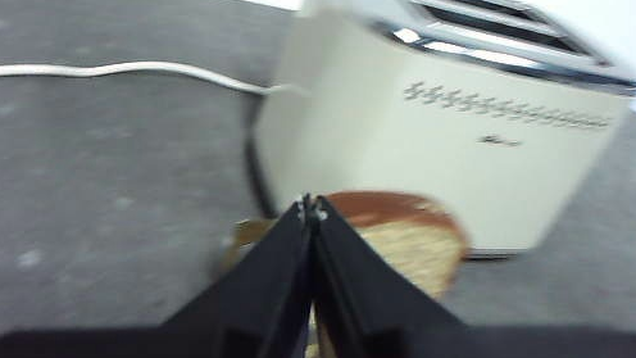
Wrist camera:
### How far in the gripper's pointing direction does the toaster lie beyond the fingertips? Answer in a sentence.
The axial distance from the jaws to the toaster is 0.225 m.

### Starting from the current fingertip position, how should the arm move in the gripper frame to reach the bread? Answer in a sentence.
The end effector reaches the bread with its fingertips after moving 0.039 m right, 0.070 m down and 0.093 m forward.

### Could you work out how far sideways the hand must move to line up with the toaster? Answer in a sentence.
The lateral move that lines the hand up with the toaster is 0.092 m right.

